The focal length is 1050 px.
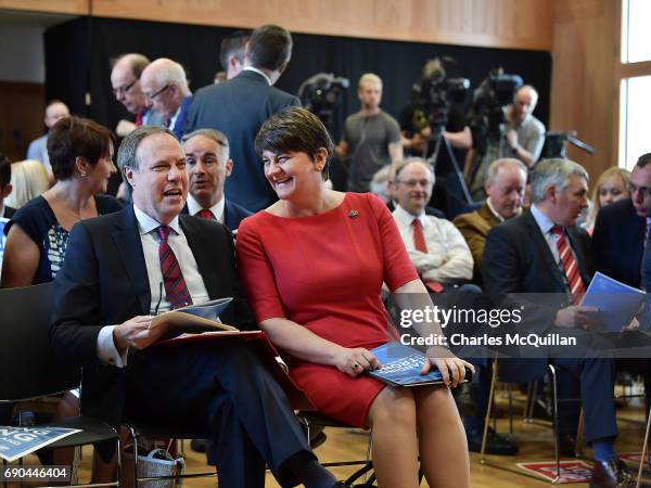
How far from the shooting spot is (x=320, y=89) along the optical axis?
7.82m

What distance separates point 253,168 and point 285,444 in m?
2.31

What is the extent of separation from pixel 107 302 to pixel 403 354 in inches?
33.7

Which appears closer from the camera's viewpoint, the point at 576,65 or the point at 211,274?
the point at 211,274

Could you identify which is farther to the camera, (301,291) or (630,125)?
(630,125)

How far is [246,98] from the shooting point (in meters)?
4.72

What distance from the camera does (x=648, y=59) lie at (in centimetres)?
998

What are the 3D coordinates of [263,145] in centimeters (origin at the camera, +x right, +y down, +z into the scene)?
(-19, -29, 314)

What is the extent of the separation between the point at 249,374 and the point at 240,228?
1.98 ft

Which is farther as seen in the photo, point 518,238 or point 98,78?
point 98,78

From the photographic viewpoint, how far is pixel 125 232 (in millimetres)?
3036

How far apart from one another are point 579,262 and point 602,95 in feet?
20.4

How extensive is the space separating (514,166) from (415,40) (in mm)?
5065

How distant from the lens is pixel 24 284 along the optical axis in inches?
141

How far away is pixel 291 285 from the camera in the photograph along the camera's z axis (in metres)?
3.11

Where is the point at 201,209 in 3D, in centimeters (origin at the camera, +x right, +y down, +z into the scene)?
(-50, -14, 421)

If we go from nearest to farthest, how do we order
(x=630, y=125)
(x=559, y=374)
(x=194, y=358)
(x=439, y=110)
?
(x=194, y=358), (x=559, y=374), (x=439, y=110), (x=630, y=125)

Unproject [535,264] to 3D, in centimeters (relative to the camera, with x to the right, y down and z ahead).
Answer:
(92, 9, 460)

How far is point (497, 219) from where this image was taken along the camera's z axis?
18.3ft

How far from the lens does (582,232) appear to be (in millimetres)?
4845

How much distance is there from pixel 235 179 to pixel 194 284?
5.65ft

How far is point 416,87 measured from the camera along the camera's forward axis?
855 centimetres

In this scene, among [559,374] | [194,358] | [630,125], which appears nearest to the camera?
[194,358]
